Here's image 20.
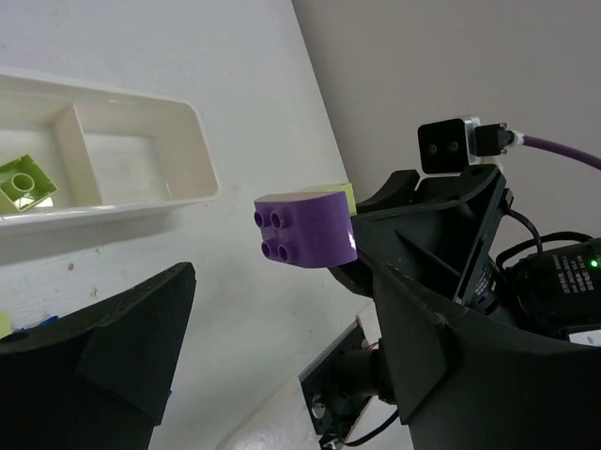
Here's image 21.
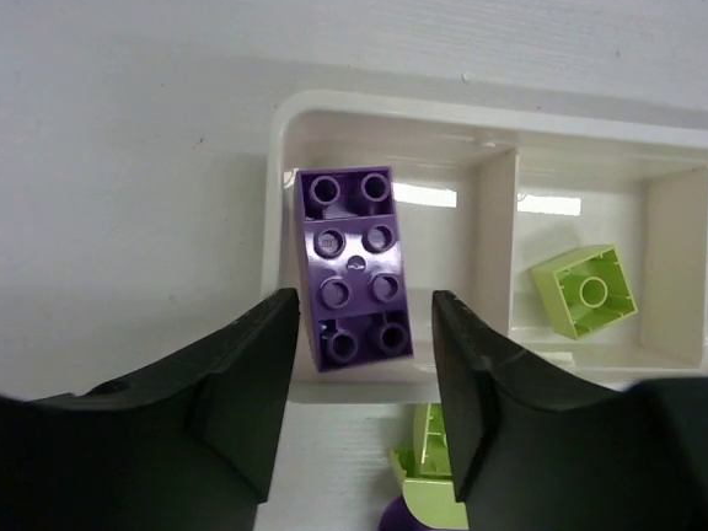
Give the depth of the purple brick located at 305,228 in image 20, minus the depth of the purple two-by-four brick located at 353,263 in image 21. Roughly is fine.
27 mm

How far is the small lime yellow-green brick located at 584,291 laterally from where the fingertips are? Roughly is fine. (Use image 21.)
right by 90 mm

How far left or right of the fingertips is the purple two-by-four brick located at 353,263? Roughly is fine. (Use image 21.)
left by 4 mm

